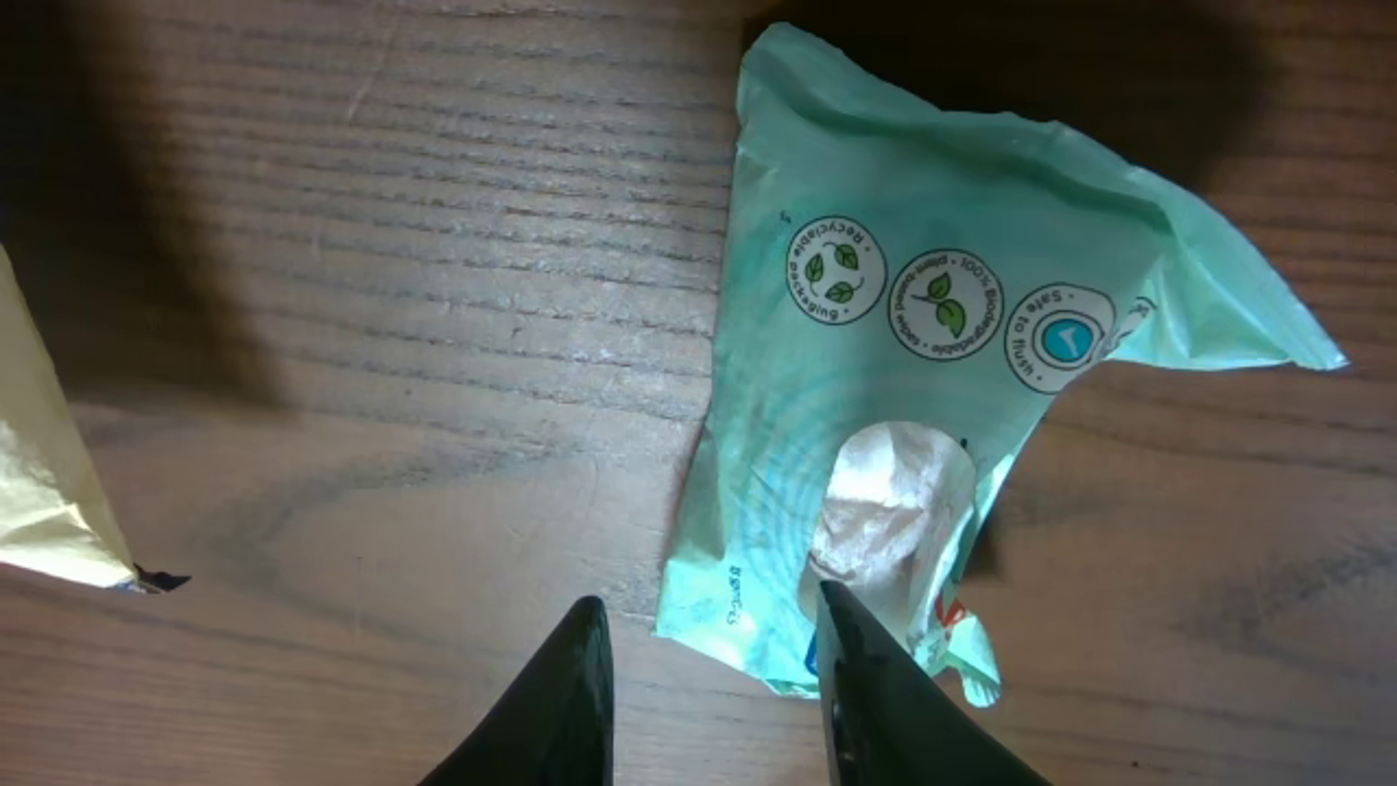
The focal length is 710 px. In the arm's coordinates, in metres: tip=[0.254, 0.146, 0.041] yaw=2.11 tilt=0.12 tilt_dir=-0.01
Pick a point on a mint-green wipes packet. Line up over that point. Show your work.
Mint-green wipes packet: at (917, 352)
Going straight down, the gripper lands at: (705, 489)
Offset right in the image ≈ 0.029 m
Offset up in the image ≈ 0.034 m
Image right, in the arm's axes = (cos(yaw), sin(yaw)) = (cos(2.11), sin(2.11)) = (-0.513, 0.858)
Image up, in the arm's axes = (-sin(yaw), cos(yaw)) = (-0.858, -0.513)
Move = offset right × image right + offset up × image up = 0.029 × (-0.513, 0.858) + 0.034 × (-0.858, -0.513) = (-0.044, 0.007) m
Target = tip + move = (0.254, 0.146) + (-0.044, 0.007) = (0.210, 0.153) m
Length of the move = √((-0.044)² + 0.007²) = 0.045 m
Already lined up (within 0.02 m)? 0.045 ≥ 0.02, so no
